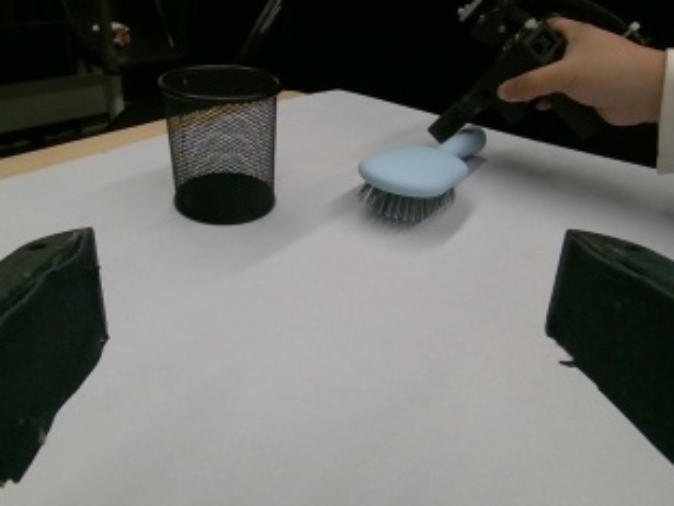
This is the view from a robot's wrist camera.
Q: Before I do anything, I need to know how wide the cup is.
1) 4.9 cm
2) 7.6 cm
A: 2
Q: What's the span of the cup along its longest direction?
1) 6.7 cm
2) 1.9 cm
3) 12.7 cm
4) 3.6 cm
A: 3
Q: What's the camera depth reading for the cup?
1) 32.4 cm
2) 15.0 cm
A: 1
